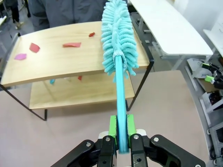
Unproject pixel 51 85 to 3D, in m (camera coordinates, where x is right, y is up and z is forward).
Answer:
(-0.237, 0.003, 0.452)

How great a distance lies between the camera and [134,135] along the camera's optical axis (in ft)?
0.346

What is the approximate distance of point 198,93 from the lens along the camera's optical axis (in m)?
1.661

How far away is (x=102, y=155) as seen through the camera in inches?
3.34

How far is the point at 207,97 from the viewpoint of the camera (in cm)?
150.0

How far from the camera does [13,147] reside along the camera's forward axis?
43.8 centimetres

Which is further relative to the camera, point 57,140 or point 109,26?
point 57,140

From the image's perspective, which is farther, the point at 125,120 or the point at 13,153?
the point at 13,153

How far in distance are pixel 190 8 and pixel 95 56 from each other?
1.686 metres

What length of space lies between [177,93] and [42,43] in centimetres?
68.0

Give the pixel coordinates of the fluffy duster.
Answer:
[118, 42]

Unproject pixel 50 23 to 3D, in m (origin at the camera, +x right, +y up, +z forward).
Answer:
(-0.314, 0.317, 0.532)

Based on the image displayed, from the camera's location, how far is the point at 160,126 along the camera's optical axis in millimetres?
557

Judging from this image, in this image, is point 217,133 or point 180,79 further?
point 217,133

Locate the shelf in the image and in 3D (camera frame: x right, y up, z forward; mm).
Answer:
[59, 67], at (-124, 41, 273)

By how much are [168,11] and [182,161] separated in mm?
1566

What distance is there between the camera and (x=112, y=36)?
0.590 ft

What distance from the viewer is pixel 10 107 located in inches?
21.40

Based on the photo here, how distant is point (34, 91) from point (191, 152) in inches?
30.64
